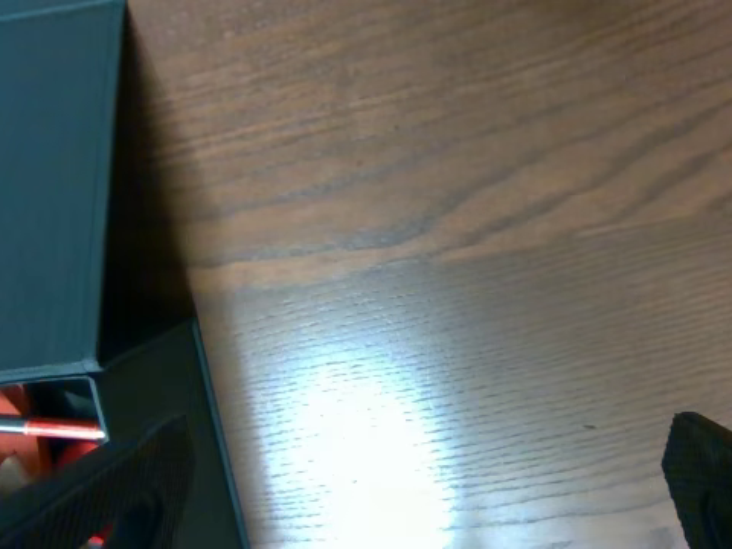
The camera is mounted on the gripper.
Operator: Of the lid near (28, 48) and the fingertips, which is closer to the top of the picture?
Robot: The lid near (28, 48) is closer to the top edge than the fingertips.
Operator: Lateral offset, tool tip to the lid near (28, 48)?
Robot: For the lid near (28, 48): 19.9 cm to the left.
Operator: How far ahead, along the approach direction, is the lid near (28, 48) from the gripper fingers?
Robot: Approximately 19.5 cm.
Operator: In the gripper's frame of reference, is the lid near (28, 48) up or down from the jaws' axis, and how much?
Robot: The up/down move of the end effector in its own frame that lines it up with the lid near (28, 48) is 7.1 cm up.
